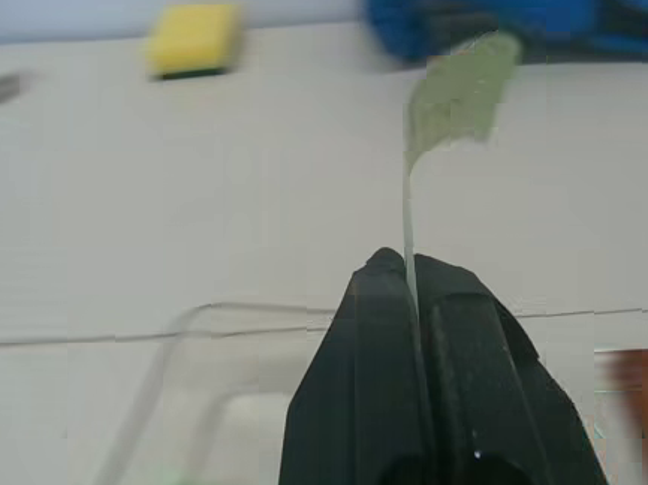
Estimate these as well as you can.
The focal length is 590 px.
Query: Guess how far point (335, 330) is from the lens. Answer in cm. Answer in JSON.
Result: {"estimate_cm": 7.4}
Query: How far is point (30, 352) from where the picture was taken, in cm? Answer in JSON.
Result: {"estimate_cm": 30.2}
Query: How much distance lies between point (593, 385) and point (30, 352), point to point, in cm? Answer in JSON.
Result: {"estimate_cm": 26.8}
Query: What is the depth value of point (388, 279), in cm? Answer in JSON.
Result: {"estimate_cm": 8.3}
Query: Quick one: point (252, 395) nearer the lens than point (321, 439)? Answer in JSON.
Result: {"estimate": false}
